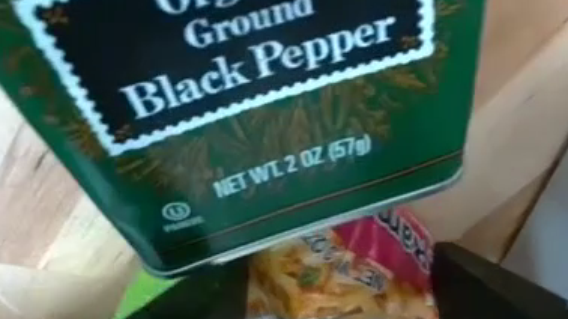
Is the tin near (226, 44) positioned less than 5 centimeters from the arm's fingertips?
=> no
